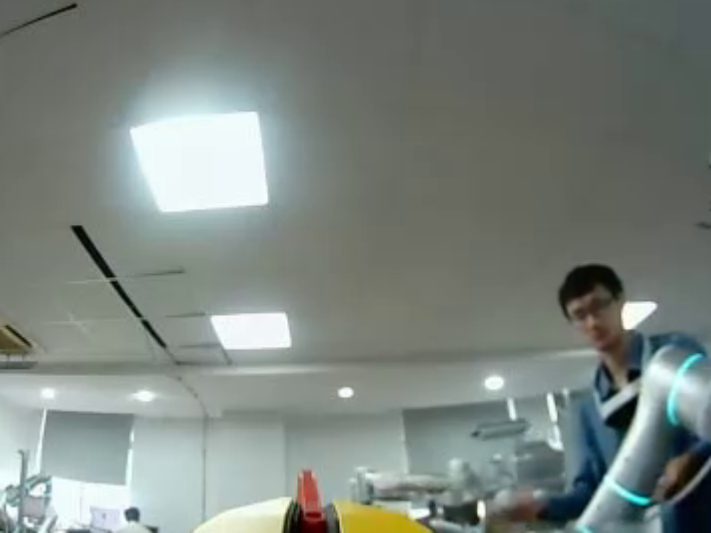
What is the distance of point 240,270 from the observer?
267.2cm

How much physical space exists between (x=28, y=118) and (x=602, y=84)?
2.624 metres

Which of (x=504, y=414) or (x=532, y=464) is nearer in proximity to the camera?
(x=532, y=464)

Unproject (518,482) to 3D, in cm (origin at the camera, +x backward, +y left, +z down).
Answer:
(-207.0, -96.4, 119.7)

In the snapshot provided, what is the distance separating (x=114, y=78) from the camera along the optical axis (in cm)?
140.8

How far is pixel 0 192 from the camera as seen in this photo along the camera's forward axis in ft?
5.582

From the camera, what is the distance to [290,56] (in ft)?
4.926

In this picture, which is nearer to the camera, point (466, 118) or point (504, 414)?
point (466, 118)

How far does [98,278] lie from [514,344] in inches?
153.60

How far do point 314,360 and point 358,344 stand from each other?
1.679 feet

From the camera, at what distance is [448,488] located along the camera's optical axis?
6.068 ft

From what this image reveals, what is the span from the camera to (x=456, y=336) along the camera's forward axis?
3887 mm

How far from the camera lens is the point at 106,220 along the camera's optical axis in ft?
6.833

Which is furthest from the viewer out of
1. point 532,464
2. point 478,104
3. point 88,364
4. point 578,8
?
point 88,364

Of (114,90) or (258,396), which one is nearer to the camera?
(114,90)

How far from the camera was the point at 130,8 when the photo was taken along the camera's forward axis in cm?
117.5

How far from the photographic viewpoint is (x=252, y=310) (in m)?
3.107

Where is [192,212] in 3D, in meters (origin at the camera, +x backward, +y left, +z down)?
(-2.161, 0.870, -0.308)

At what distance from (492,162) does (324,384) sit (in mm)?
3050

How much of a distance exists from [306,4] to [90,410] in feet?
18.892

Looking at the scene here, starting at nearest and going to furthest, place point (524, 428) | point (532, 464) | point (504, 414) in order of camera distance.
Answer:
1. point (532, 464)
2. point (524, 428)
3. point (504, 414)

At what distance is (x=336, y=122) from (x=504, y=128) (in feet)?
2.622

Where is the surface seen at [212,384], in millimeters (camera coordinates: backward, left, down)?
(-4117, 1487, 1216)
